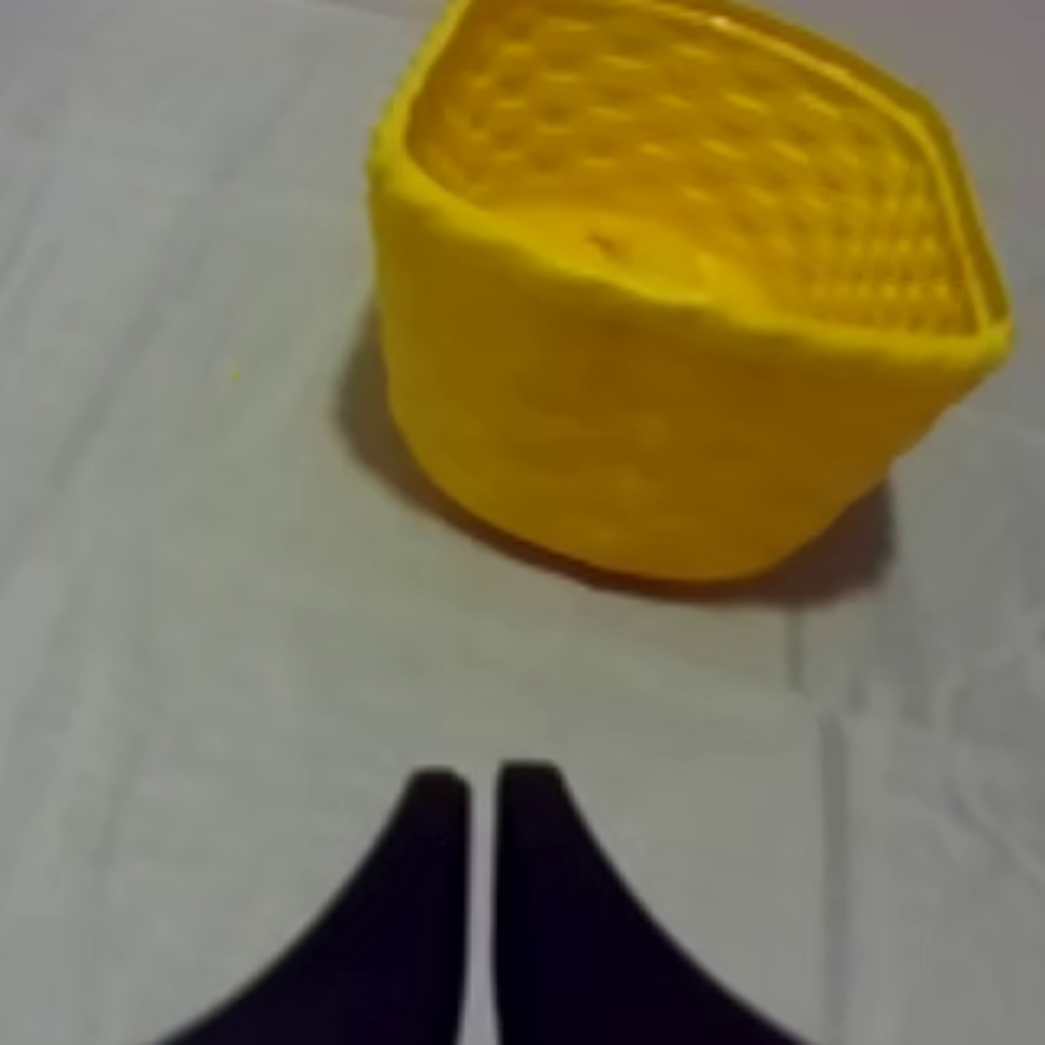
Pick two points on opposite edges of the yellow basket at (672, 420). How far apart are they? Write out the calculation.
True size ≈ 15.9 cm
Edge pixels: (372, 140), (935, 421)
Size in pixels = √((935 - 372)² + (421 - 140)²) = 629 px
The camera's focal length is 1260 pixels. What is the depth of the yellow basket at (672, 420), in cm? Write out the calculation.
Depth = focal length · true size / size in pixels = 1260 · 15.9 / 629 = 31.9 cm
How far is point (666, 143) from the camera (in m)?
0.463
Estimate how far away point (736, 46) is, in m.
0.436
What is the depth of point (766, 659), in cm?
35.7
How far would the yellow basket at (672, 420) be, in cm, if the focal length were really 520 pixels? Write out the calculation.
Depth = focal length · true size / size in pixels = 520 · 15.9 / 629 = 13.1 cm
